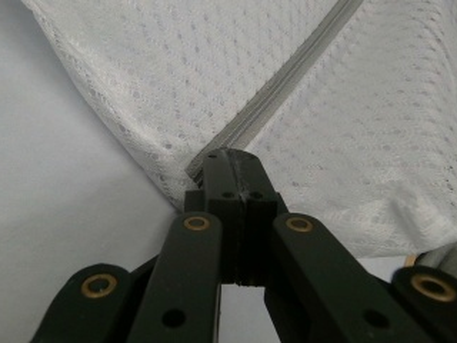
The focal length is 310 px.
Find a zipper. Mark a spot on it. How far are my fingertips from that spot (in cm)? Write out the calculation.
Where the fingertips would meet: at (224, 177), depth ≈ 11.2 cm
Zipper: at (240, 132), depth ≈ 12.0 cm
Ahead = object depth - fingertip depth = 12.0 - 11.2 = 0.8 cm
Right of the fingertips ≈ 0.7 cm
Down from the fingertips ≈ -1.7 cm
Straight-line distance = sqrt(ahead^2 + right^2 + down^2) = sqrt(0.8^2 + 0.7^2 + (-1.7)^2) = 2.0 cm
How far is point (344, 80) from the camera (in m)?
0.170
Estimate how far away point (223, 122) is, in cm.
11.6
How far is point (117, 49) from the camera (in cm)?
10.8
